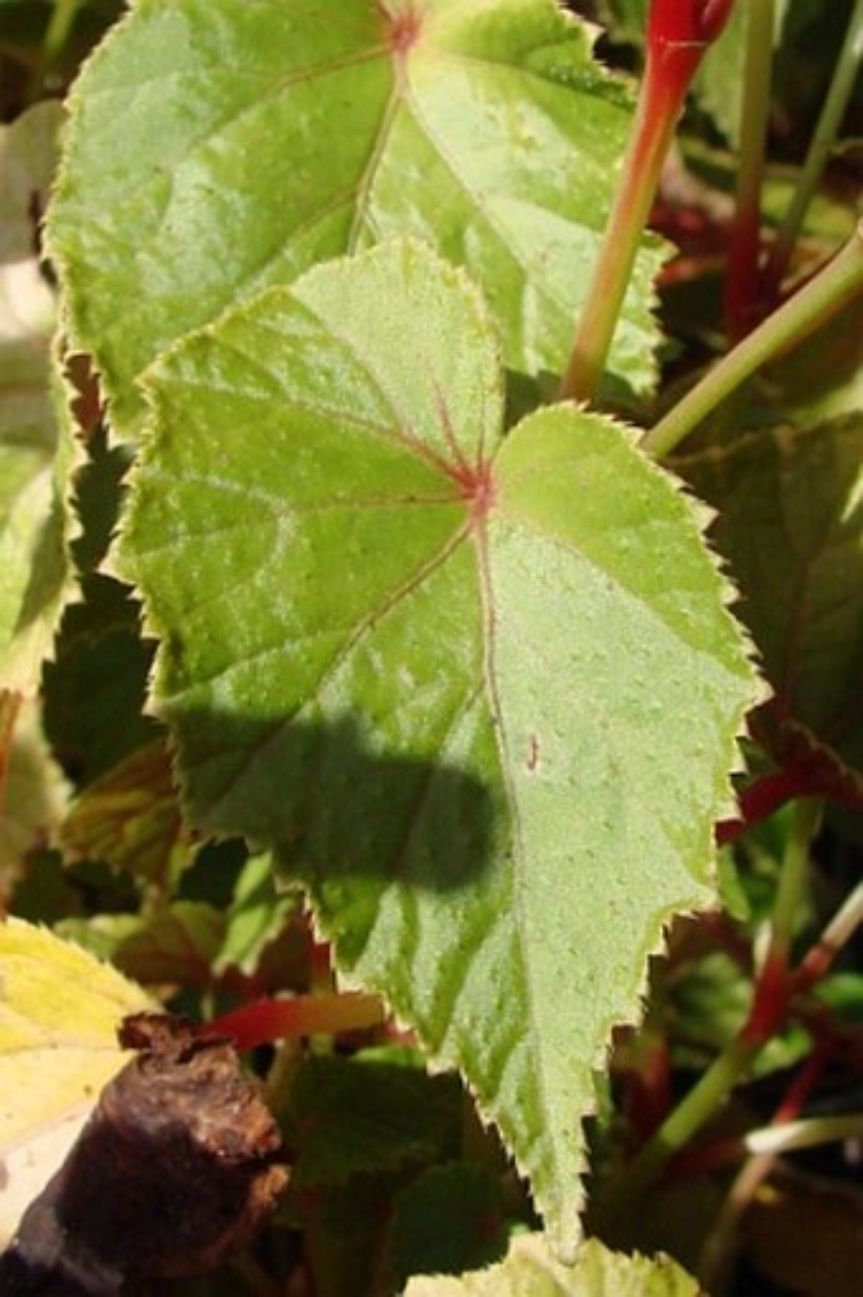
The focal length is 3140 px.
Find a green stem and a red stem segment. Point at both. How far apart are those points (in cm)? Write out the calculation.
Green stem: at (747, 1039), depth ≈ 46.5 cm
Red stem segment: at (295, 1019), depth ≈ 43.2 cm
Difference in the image plane ≈ 6.6 cm
Depth difference = 46.5 − 43.2 = 3.3 cm
Total distance = √(difference in the image plane² + depth difference²) = √(6.6² + 3.3²) = 7.4 cm
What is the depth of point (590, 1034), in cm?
37.5
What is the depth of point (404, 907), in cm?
38.5
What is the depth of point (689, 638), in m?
0.38
